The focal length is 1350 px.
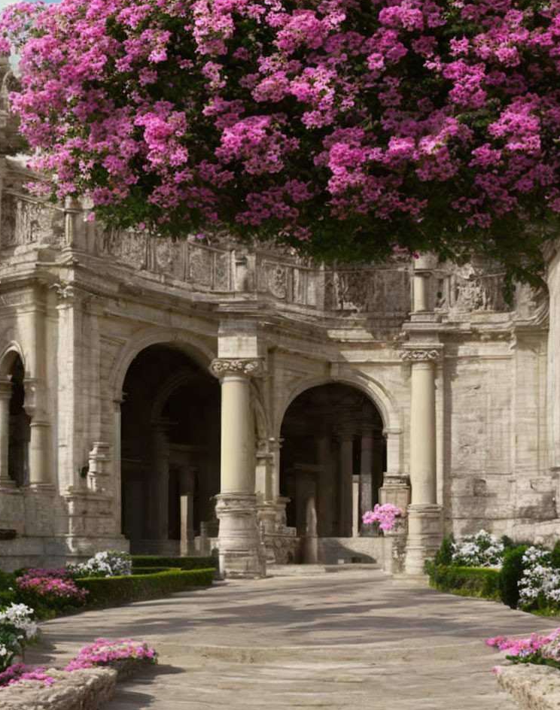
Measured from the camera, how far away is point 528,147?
11.6 m

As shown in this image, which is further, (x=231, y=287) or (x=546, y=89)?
(x=231, y=287)

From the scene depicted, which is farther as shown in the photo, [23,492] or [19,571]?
[23,492]

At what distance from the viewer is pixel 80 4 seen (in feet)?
42.9

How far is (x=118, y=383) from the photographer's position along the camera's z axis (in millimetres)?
34291

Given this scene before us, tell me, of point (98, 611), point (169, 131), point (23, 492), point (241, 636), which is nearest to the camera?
point (169, 131)

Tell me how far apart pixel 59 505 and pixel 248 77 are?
834 inches

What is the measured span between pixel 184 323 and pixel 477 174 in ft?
79.7

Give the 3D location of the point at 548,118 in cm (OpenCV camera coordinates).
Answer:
(242, -213, 1207)

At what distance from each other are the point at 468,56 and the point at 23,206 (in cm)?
2412

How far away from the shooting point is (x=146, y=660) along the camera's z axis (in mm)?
13012

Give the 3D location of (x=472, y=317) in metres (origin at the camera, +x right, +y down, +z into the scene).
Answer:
(5.38, -1.06, 37.58)

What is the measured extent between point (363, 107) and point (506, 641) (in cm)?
552

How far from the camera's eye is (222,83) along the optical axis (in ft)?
40.2

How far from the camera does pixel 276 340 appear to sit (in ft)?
122

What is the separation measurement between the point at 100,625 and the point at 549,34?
33.6ft

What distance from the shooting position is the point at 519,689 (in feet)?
34.6

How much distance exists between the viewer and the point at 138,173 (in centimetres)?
1296

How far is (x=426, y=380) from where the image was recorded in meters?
36.6

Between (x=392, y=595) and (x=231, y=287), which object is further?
(x=231, y=287)

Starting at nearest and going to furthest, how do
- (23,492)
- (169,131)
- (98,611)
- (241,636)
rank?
(169,131), (241,636), (98,611), (23,492)

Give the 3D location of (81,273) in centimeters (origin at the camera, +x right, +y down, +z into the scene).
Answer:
(-482, -199, 3273)

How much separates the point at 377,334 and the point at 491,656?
83.8ft
